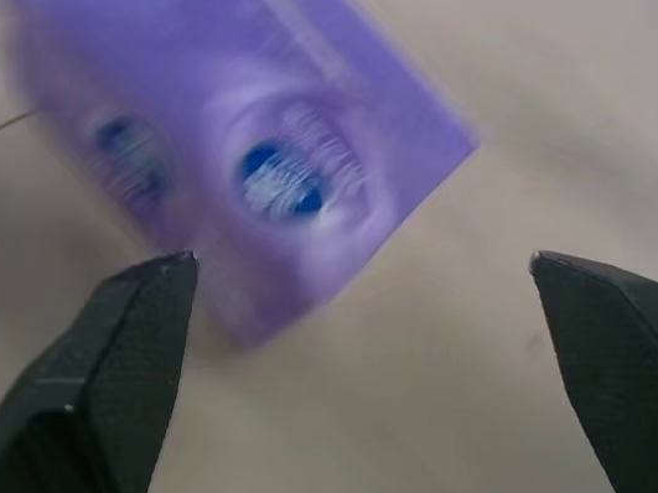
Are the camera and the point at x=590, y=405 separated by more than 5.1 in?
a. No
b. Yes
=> a
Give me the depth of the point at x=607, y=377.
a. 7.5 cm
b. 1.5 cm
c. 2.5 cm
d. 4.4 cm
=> a
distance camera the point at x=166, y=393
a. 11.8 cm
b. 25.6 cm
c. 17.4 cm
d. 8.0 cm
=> d
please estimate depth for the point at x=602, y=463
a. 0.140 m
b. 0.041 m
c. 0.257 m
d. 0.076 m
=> d
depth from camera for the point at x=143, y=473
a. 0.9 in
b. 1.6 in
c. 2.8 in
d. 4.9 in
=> c
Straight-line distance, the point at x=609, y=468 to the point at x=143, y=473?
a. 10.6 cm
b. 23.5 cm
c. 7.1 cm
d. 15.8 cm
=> c
